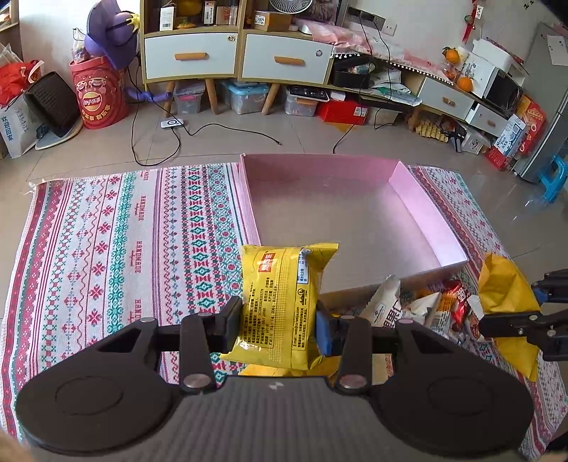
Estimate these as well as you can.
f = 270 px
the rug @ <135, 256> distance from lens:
10.0 inches
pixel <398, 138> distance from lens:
49.1 inches
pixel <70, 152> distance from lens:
32.2 inches
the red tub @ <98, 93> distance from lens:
31.7 inches
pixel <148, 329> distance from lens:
3.3 inches
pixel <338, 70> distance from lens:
37.6 inches
